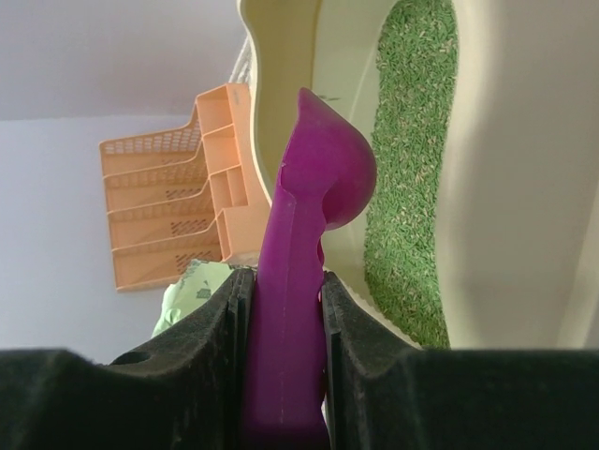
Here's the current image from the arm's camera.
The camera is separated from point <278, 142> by 0.364 metres.
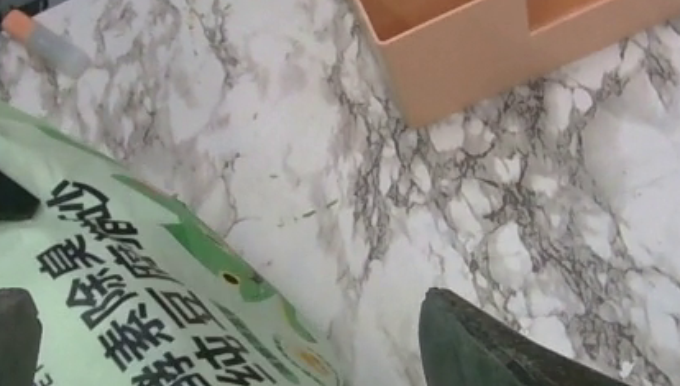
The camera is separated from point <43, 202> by 0.312 metres.
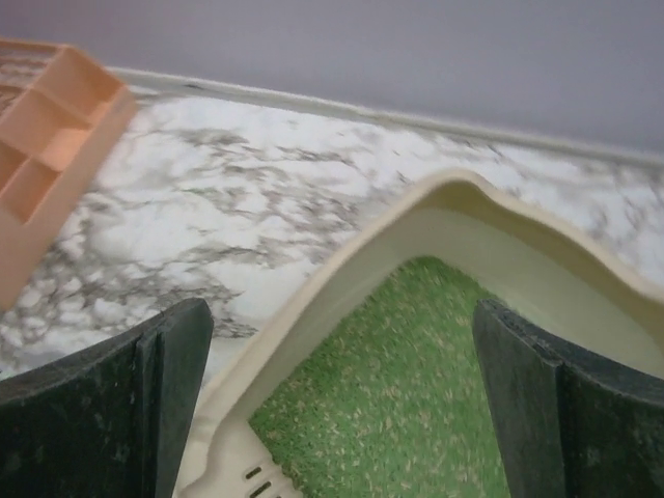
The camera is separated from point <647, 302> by 0.296 metres.
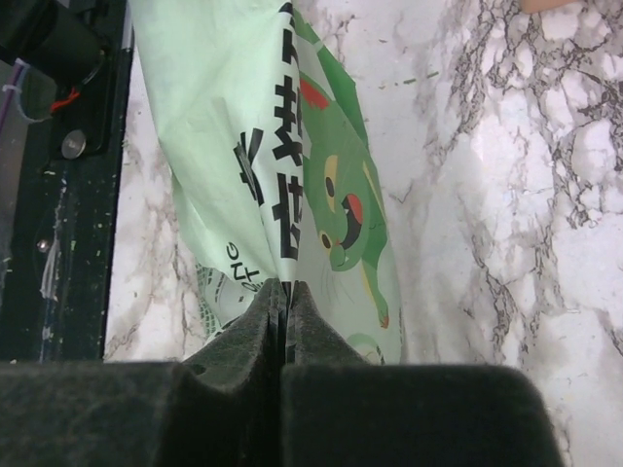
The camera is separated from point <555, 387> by 0.238 metres.
